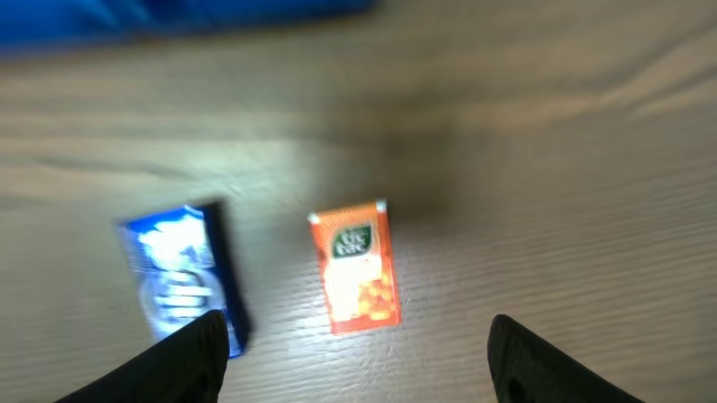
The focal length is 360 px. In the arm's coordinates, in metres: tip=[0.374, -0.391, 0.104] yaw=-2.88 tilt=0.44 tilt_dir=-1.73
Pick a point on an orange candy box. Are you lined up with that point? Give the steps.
Orange candy box: pixel (352, 240)
Spot straight below the gripper: (328, 259)
Gap right in the image: about 0.012 m
Gap up in the image: about 0.009 m
Image right, in the arm's axes = (cos(yaw), sin(yaw)) = (cos(-2.88), sin(-2.88)) = (-0.966, -0.259)
Image up, in the arm's axes = (-sin(yaw), cos(yaw)) = (0.259, -0.966)
Move = gap right * image right + gap up * image up = 0.012 * (-0.966, -0.259) + 0.009 * (0.259, -0.966) = (-0.009, -0.012) m
New position = tip + move = (0.374, -0.391) + (-0.009, -0.012) = (0.365, -0.403) m
Length of the move = sqrt((-0.009)^2 + (-0.012)^2) = 0.015 m
Lined up (within 0.02 m)? 0.015 < 0.02, so yes
